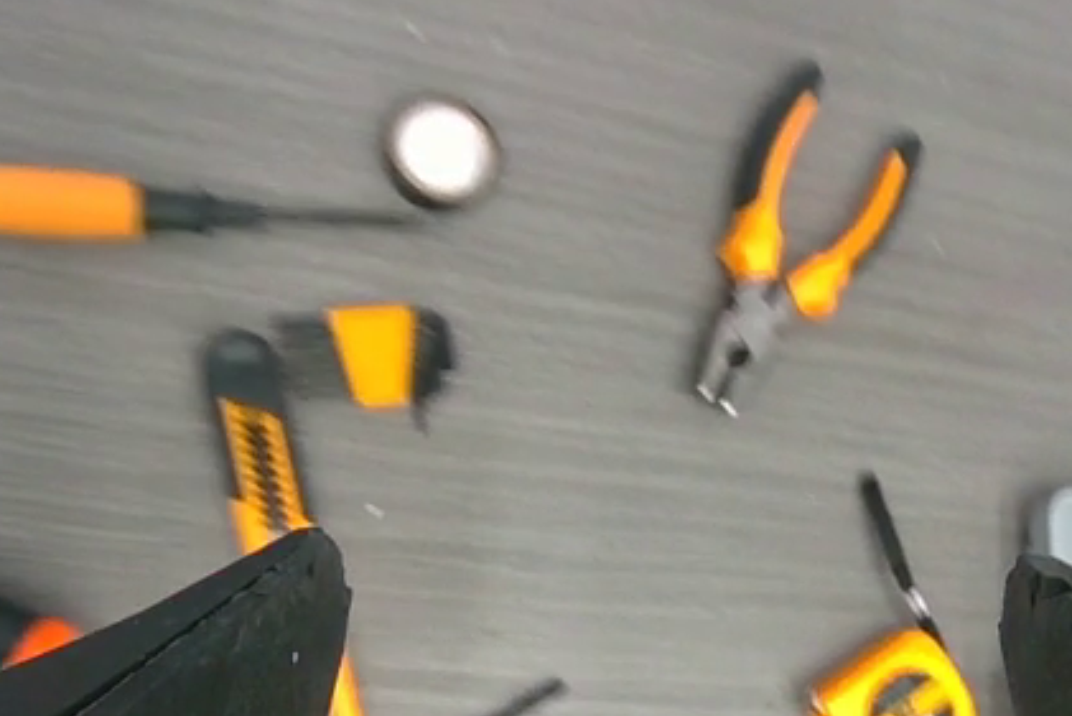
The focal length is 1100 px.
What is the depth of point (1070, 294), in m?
0.524
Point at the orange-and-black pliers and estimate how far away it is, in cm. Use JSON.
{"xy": [772, 294], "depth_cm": 45.0}
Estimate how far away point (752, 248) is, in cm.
44.3
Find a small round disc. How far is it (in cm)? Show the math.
Pixel: (436, 141)
Edge pixels: (385, 152), (500, 152)
Span in pixels = 500 - 385 = 115 px
Actual span ≈ 4.2 cm
Distance from the camera = focal length × actual span / span in pixels = 1100 × 4.2 / 115 = 40.2 cm
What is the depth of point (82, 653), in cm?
10.0
